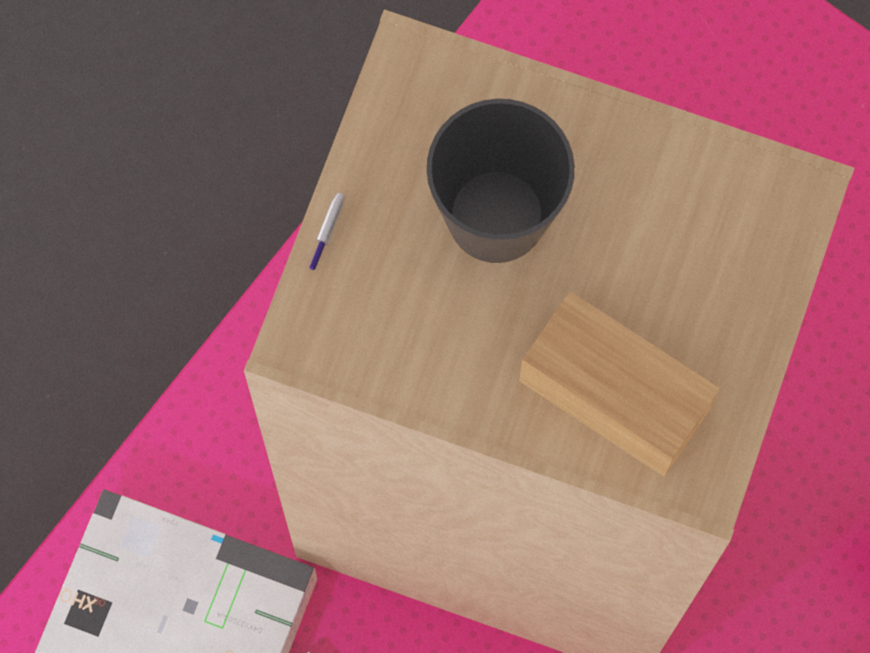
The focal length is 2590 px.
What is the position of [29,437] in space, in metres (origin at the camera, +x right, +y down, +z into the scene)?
(-0.450, 0.123, 2.880)

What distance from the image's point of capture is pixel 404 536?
1894mm

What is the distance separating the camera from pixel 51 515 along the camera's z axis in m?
2.857

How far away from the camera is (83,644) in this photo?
2.092m

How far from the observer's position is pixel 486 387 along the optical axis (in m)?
1.546

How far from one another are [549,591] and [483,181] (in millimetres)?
434

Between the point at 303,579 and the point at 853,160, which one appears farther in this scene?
the point at 853,160

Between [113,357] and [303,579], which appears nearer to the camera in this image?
[303,579]

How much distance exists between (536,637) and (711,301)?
0.631 metres

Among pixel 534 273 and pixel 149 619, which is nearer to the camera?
pixel 534 273

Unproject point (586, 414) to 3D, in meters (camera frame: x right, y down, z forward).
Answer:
(0.089, 0.051, 1.514)

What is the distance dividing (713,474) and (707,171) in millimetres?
188

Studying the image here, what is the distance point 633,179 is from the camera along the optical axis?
158.0 centimetres

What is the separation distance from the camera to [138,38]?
3002 millimetres

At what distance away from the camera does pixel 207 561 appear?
211.0 centimetres

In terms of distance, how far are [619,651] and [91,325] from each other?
3.442 ft

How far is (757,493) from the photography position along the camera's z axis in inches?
86.06
